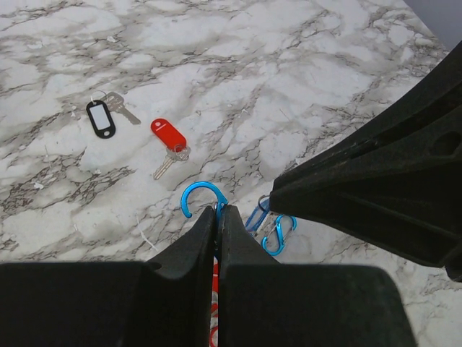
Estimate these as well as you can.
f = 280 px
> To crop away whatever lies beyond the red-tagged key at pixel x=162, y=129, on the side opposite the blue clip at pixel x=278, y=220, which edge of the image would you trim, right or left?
Left.
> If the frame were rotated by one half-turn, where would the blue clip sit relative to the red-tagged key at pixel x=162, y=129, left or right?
Left.
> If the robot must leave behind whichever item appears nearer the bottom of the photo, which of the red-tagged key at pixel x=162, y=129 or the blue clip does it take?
The red-tagged key.
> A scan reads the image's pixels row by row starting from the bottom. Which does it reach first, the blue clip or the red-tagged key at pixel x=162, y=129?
The blue clip.
